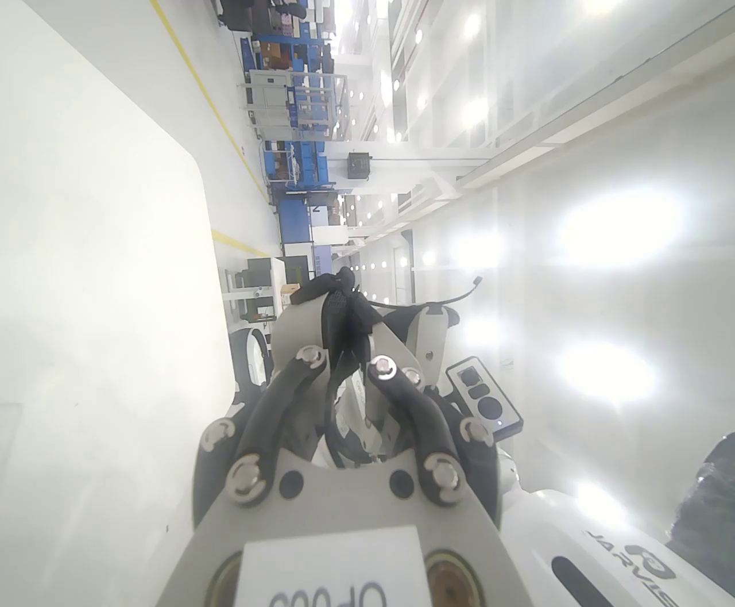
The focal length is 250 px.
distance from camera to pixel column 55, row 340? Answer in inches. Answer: The camera is 9 in from pixel column 55, row 340.
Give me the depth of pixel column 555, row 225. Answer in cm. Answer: That's 383 cm.
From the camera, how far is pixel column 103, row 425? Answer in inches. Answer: I'd say 11 in.
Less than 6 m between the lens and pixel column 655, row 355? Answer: yep
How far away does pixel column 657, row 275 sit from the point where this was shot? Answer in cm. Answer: Depth: 288 cm.
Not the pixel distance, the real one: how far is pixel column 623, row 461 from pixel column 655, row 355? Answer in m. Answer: Close to 1.43 m.
